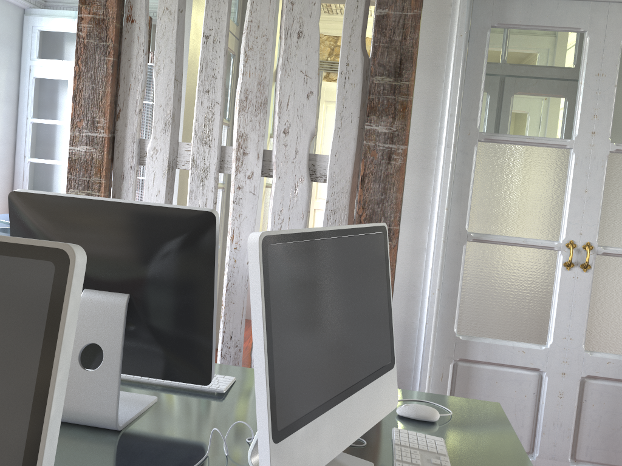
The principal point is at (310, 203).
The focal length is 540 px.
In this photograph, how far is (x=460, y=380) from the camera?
7.37 feet

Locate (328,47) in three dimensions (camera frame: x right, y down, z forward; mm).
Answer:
(191, -1654, 5720)

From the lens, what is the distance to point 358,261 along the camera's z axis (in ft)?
3.61

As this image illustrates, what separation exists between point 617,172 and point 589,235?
276mm

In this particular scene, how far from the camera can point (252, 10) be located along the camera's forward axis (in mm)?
2272

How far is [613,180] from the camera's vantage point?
2.14 meters

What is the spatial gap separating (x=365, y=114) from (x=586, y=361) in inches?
52.9

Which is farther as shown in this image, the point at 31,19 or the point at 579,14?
the point at 31,19

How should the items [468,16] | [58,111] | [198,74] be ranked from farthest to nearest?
[58,111], [198,74], [468,16]

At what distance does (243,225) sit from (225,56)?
2.39 feet

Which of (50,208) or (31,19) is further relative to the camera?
(31,19)

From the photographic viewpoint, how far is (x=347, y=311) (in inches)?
41.2

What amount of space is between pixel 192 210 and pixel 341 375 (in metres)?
0.46

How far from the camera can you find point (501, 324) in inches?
87.4

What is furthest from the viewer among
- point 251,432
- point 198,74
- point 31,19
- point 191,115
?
point 31,19

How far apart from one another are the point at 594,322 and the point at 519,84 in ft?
3.31

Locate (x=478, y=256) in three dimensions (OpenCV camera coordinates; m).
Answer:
(0.69, 0.22, 2.22)

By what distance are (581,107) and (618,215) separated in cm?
46

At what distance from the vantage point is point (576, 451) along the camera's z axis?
220 cm

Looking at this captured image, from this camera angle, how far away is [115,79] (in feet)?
7.72

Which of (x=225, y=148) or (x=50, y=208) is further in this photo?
(x=225, y=148)

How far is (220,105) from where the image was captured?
7.58 ft

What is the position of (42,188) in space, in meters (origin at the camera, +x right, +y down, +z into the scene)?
(-3.12, -0.17, 6.24)
